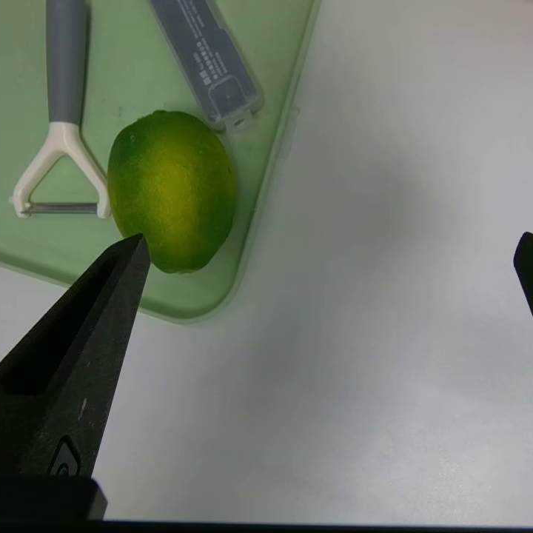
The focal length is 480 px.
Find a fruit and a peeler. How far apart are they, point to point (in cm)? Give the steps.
Fruit: pixel (171, 180), depth ~ 22.9 cm
Peeler: pixel (69, 101), depth ~ 29.3 cm
Offset in the image plane ~ 10.0 cm
Depth offset = 29.3 - 22.9 = 6.4 cm
Total distance = sqrt(offset in the image plane**2 + depth offset**2) = sqrt(10.0**2 + 6.4**2) = 11.9 cm
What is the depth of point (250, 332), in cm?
28.2
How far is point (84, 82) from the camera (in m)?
0.307
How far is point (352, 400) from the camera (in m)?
0.270
